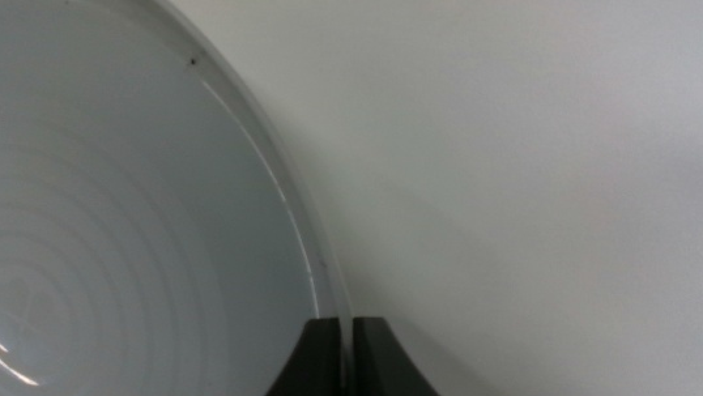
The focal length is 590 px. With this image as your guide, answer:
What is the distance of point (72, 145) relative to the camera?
10.9 centimetres

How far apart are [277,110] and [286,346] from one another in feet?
0.187

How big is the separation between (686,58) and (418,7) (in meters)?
0.053

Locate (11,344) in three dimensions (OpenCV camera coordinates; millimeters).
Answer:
(-68, 29, 114)

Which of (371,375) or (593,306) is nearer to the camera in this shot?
(371,375)

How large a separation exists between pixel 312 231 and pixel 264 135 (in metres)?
0.026

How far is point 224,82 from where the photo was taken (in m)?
0.116

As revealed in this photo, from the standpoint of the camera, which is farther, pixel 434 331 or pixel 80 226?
pixel 434 331

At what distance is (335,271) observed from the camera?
135 millimetres

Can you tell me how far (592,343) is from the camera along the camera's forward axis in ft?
0.404

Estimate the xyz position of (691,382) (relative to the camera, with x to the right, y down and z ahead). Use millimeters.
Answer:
(66, 36, 118)

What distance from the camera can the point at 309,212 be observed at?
133 mm

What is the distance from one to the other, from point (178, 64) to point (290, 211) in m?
0.034

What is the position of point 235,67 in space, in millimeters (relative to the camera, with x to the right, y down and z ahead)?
(-28, -31, 140)

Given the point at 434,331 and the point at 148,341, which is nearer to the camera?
the point at 148,341

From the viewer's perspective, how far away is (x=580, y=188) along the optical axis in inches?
4.83

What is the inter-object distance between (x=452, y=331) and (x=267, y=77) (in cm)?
7.2

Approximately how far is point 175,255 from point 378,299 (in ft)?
0.158

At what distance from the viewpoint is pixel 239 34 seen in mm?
141

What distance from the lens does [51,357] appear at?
4.46 inches

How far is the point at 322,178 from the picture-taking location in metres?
0.136
